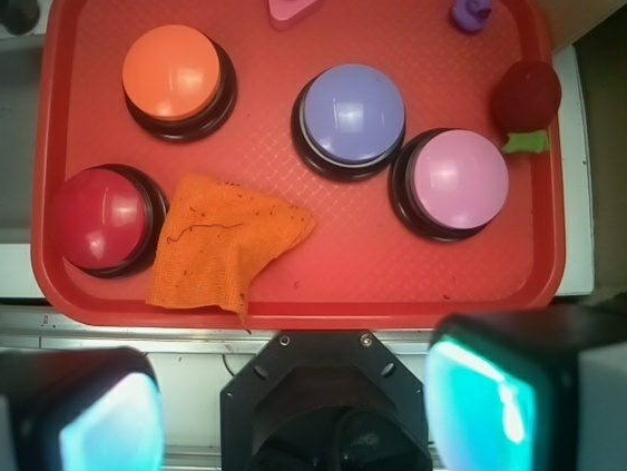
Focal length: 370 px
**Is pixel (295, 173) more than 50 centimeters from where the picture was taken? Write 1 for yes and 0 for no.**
0

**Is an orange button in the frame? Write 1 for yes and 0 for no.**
1

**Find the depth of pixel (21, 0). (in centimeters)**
Around 27.0 centimeters.

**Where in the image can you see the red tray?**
(425, 273)

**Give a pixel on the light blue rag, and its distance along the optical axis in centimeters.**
No light blue rag in view, so I can't say.

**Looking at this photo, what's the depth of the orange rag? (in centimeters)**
It's about 25.9 centimeters away.

